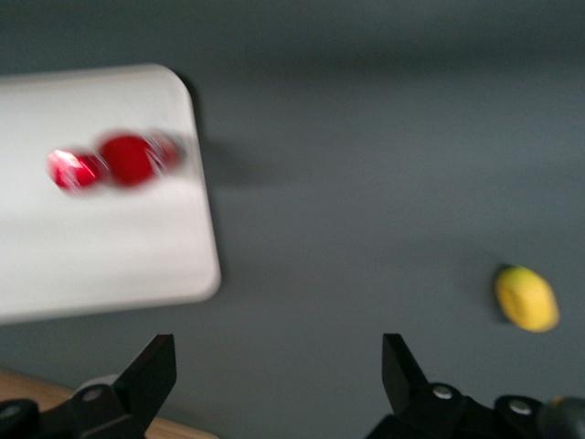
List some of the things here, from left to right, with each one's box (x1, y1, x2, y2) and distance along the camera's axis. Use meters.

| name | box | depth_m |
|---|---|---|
| white tray | [0, 66, 220, 323] | 0.415 |
| yellow lemon | [495, 266, 559, 332] | 0.421 |

